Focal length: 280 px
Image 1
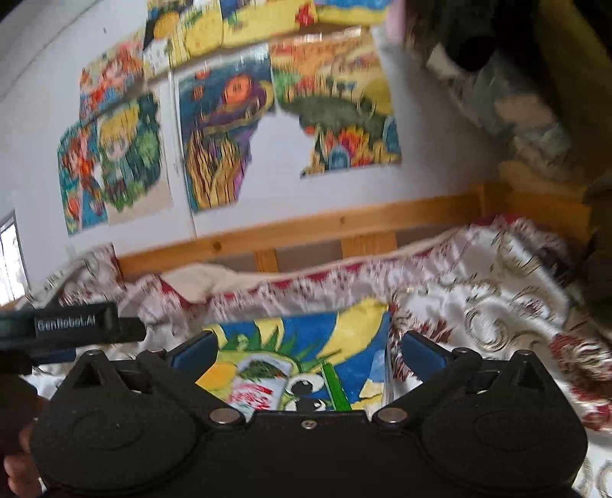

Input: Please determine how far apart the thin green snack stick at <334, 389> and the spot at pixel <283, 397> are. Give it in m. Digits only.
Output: 0.069
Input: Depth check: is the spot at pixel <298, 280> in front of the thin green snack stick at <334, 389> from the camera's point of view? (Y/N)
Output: N.
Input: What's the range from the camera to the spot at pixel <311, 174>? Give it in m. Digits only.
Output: 0.636
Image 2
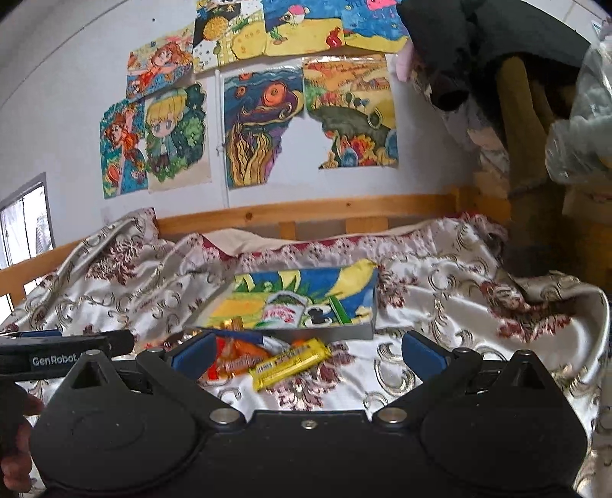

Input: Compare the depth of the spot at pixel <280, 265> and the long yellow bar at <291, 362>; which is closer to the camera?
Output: long yellow bar at <291, 362>
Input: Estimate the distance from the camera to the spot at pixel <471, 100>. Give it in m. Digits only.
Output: 0.440
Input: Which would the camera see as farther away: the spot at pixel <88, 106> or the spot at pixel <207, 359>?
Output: spot at pixel <88, 106>
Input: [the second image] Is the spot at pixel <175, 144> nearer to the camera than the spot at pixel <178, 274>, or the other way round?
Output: spot at pixel <178, 274>
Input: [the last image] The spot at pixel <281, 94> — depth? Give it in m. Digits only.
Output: 0.762
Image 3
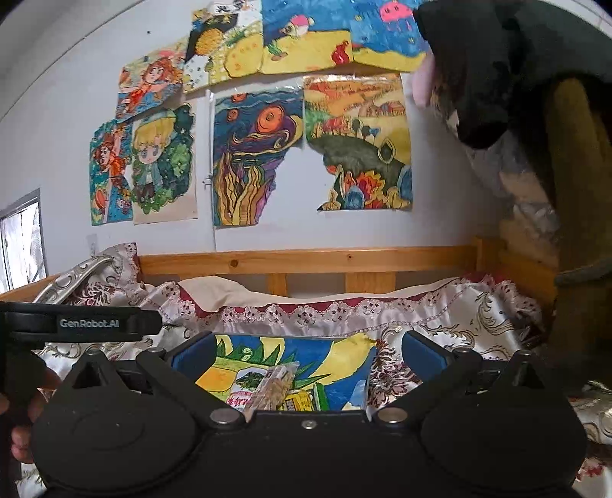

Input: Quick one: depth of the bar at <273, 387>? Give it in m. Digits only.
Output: 0.392
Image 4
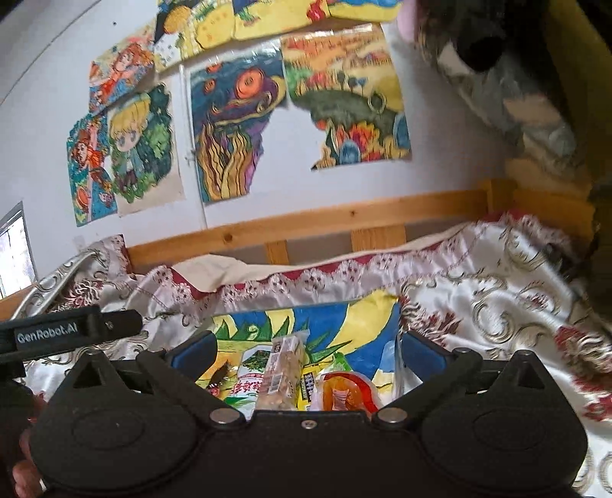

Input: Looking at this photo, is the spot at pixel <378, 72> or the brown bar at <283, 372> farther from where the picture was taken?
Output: spot at pixel <378, 72>
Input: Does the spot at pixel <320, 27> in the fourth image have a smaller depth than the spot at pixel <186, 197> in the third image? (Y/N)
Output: Y.
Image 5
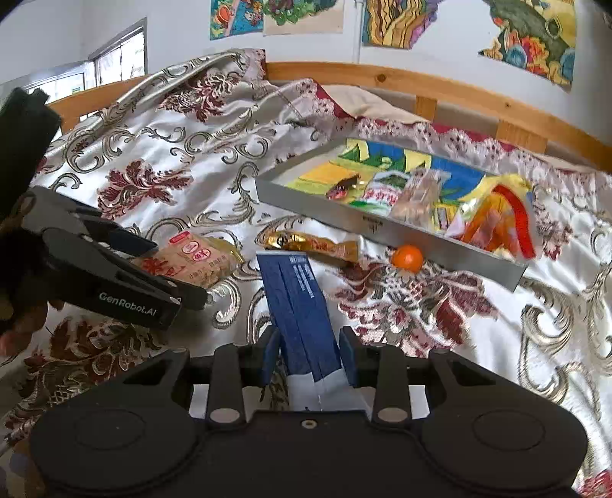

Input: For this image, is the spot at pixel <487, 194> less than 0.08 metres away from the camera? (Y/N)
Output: N.
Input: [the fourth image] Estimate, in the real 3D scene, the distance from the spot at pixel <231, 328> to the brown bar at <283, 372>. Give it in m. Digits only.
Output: 0.239
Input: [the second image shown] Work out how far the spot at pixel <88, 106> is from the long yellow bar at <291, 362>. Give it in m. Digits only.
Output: 1.309
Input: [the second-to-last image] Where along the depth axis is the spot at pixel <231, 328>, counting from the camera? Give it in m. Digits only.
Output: 0.530
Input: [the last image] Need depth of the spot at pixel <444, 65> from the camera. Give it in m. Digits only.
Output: 0.487
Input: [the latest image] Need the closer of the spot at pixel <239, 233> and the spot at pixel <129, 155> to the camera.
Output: spot at pixel <239, 233>
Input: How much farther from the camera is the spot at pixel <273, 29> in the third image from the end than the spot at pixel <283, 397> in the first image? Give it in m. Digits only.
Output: 0.271
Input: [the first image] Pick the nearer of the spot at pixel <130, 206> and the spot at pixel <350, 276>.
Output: spot at pixel <350, 276>
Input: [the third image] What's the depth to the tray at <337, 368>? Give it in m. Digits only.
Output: 0.484
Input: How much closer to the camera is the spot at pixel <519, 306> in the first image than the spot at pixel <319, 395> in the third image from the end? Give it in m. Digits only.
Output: 0.135
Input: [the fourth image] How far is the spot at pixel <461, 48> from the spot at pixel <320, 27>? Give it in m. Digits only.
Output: 0.472
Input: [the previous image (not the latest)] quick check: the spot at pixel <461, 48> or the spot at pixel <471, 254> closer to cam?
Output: spot at pixel <461, 48>
